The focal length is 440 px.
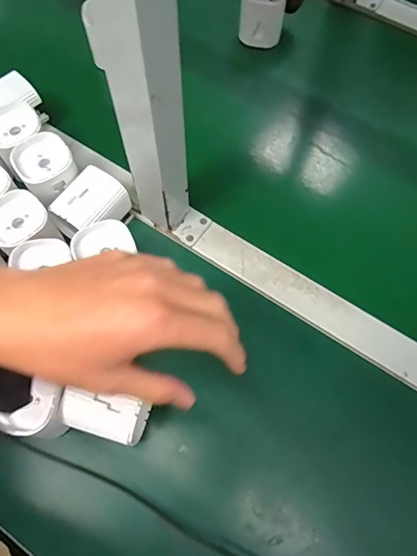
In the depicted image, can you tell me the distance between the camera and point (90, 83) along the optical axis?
0.511 metres

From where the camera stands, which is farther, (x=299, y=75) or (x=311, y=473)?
(x=299, y=75)

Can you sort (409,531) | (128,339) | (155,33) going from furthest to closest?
(409,531) > (155,33) > (128,339)

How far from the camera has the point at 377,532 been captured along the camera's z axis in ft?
1.355

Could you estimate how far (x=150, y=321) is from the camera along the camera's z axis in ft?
0.725

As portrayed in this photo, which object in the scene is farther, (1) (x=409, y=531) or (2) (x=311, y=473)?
(2) (x=311, y=473)

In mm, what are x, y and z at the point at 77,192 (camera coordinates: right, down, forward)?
(-129, -83, 426)

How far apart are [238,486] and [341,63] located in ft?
1.897

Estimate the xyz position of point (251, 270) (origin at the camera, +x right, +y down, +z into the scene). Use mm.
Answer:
(44, -7, 450)

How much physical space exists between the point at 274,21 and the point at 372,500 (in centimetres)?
57.6

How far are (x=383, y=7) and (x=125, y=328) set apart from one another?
0.643m

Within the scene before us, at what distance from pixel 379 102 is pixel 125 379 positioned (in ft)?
1.833

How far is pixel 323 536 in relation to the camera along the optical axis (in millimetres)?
431

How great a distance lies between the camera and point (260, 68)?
576mm

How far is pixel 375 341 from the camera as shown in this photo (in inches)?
16.77

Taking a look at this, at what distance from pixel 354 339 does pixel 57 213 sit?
1.027 feet

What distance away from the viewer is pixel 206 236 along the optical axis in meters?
0.467

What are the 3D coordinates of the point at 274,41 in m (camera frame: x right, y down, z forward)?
(0.090, -0.321, 0.590)

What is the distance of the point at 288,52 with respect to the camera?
60.0 centimetres

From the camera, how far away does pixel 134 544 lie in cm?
38.1

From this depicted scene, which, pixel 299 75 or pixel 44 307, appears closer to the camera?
pixel 44 307

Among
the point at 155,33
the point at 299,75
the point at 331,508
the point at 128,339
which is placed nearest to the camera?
the point at 128,339

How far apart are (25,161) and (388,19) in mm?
540
